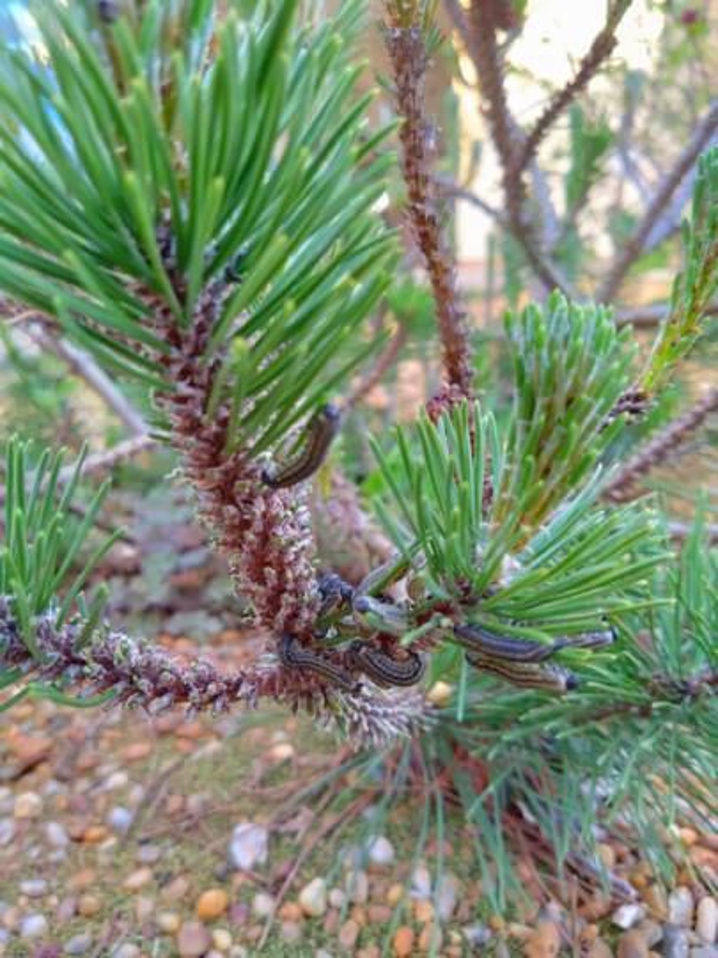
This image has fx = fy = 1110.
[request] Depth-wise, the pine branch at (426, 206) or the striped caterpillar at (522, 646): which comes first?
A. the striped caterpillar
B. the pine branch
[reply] A
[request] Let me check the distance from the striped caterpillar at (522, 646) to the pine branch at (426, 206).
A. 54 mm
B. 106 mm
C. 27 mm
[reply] B
